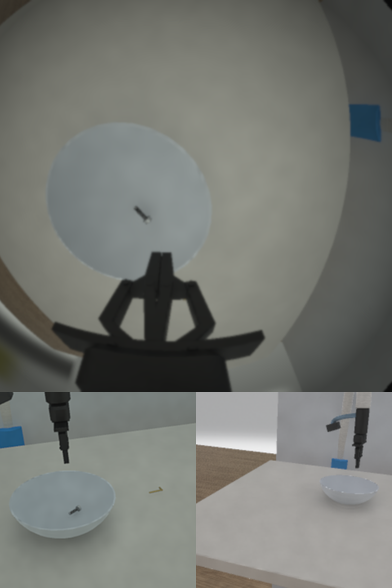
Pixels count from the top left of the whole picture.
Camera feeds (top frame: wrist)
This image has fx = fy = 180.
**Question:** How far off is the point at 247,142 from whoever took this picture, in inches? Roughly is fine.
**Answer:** Estimated at 8 inches.

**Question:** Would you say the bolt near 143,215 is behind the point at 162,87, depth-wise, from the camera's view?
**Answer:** yes

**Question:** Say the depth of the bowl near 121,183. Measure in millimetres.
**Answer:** Its depth is about 203 millimetres.

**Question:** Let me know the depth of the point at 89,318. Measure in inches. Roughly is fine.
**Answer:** Somewhere near 12 inches.

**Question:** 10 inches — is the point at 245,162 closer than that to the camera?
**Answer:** yes

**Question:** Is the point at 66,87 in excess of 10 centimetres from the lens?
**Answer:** yes

